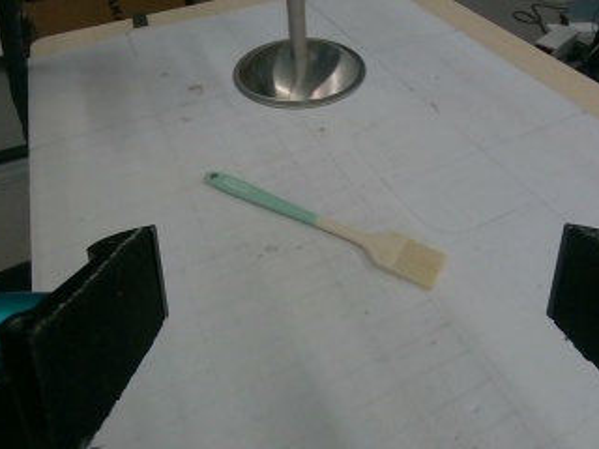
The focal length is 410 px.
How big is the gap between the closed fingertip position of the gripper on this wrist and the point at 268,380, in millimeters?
155

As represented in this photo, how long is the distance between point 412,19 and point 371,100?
19.7 centimetres

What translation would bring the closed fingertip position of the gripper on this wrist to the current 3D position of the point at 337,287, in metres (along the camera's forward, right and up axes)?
(0.163, 0.014, -0.036)

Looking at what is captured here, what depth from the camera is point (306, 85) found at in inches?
16.75

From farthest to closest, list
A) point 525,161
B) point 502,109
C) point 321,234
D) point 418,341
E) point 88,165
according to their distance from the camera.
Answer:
point 502,109
point 88,165
point 525,161
point 321,234
point 418,341

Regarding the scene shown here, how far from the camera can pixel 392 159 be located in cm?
35.5

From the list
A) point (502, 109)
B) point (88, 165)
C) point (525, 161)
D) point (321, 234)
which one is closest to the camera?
point (321, 234)

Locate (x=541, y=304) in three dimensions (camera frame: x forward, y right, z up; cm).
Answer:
(25.9, 15.8, -5.2)

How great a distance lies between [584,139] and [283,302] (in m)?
0.314

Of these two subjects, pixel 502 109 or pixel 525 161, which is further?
pixel 502 109

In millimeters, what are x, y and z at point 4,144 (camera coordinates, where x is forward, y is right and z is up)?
(1391, -990, 268)

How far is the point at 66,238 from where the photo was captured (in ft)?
1.036

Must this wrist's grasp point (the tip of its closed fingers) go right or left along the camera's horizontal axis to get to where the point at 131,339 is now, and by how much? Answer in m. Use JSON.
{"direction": "left", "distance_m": 0.044}

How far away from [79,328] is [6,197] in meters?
1.440

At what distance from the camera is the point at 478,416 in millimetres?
218

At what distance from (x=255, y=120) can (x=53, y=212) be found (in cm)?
19.4

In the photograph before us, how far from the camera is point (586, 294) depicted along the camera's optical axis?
7.7cm

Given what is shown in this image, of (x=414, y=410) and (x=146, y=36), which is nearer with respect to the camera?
(x=414, y=410)

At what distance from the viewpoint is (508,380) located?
0.229 meters

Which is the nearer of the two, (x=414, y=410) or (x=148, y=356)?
(x=414, y=410)

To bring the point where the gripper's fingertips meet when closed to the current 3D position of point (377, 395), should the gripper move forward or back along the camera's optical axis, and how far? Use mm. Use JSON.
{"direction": "forward", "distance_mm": 116}

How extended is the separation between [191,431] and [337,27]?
0.488 metres

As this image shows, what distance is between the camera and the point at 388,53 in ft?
1.557

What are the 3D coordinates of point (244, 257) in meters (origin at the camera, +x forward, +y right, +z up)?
(0.296, -0.040, -0.024)

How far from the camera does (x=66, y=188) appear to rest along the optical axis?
353 mm

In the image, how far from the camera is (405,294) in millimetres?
268

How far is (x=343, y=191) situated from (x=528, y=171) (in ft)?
0.523
